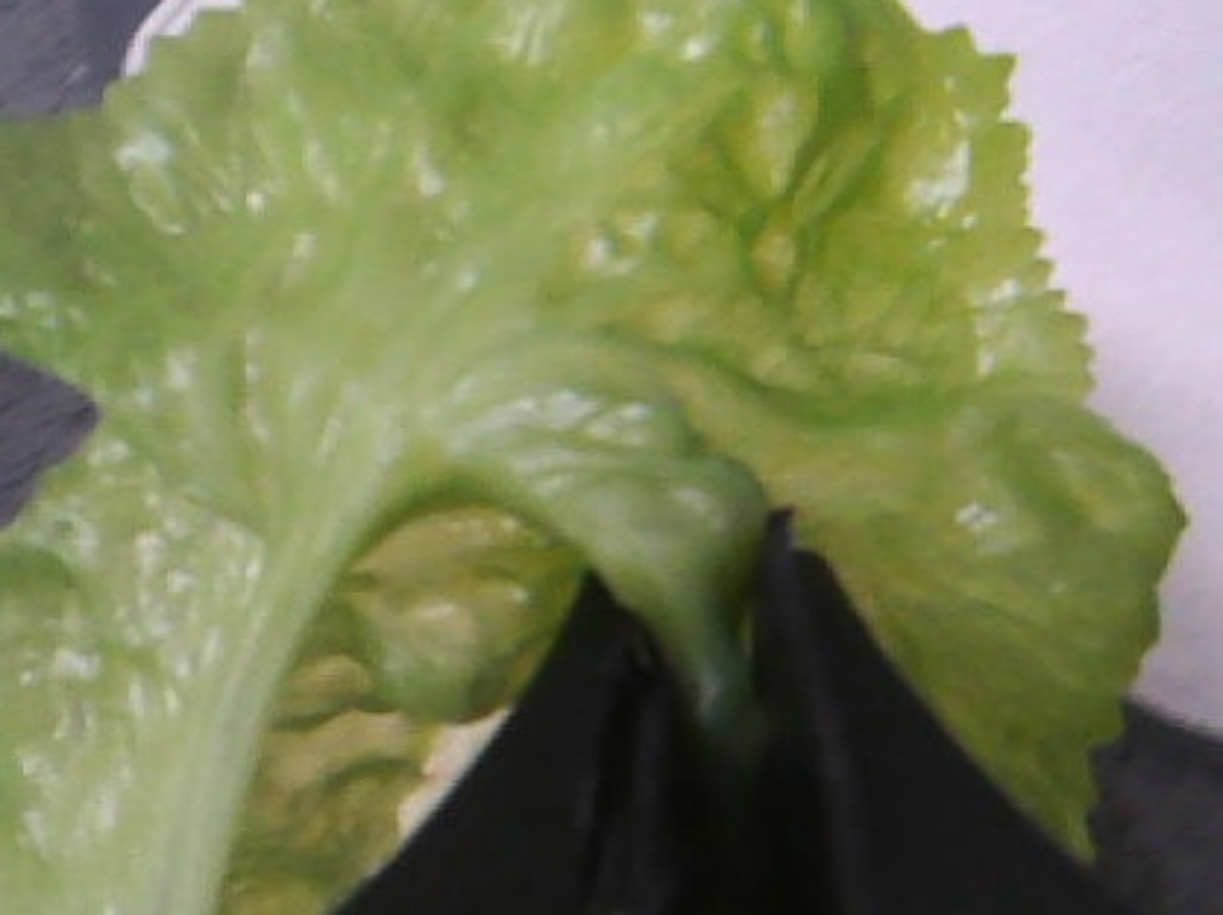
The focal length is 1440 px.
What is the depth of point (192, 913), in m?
0.123
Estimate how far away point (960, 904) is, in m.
0.069
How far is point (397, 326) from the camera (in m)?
0.128
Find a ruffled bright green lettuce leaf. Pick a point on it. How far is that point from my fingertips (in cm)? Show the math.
Where the fingertips would meet: pixel (720, 673), depth: about 11.7 cm
Ruffled bright green lettuce leaf: pixel (461, 280), depth: about 13.0 cm
Forward = object depth - fingertip depth = 13.0 - 11.7 = 1.3 cm
Right of the fingertips: about -2.3 cm
Down from the fingertips: about -3.2 cm
Total distance = sqrt(forward^2 + right^2 + down^2) = sqrt(1.3^2 + (-2.3)^2 + (-3.2)^2) = 4.1 cm
